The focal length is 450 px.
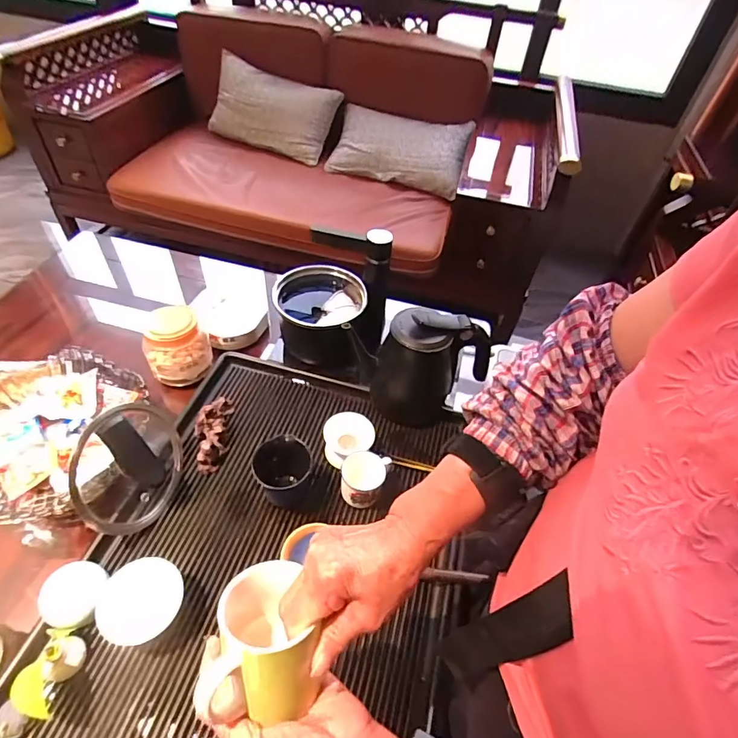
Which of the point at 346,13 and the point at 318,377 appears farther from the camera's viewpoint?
the point at 346,13

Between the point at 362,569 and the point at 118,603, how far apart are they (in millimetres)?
369

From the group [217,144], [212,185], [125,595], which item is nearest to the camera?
[125,595]

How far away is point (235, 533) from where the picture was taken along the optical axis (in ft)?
2.113

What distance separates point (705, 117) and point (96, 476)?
80.83 inches

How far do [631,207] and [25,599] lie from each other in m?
1.974

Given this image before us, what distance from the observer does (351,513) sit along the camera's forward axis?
2.211 feet

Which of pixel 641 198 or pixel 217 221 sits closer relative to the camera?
pixel 217 221

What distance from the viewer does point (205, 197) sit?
1.433m

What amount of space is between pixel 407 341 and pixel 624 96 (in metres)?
1.602

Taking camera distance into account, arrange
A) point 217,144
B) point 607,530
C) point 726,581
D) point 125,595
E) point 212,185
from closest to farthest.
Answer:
point 726,581 → point 607,530 → point 125,595 → point 212,185 → point 217,144

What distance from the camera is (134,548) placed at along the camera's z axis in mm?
603

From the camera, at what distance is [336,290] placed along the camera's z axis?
883 millimetres

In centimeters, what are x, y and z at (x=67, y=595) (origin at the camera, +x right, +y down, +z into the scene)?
(-36.1, 27.2, 54.4)

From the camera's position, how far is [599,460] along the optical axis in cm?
27.6

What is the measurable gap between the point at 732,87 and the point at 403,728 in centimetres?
205.1

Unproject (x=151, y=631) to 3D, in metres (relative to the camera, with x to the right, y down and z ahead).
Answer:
(-0.244, 0.294, 0.508)

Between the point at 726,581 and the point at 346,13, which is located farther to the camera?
the point at 346,13

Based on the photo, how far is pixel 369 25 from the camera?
154.1 cm

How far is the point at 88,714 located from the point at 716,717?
1.995 feet

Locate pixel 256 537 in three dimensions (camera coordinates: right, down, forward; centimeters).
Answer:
(-16.0, 23.9, 64.3)

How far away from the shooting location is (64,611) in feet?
1.755

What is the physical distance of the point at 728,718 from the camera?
154 millimetres
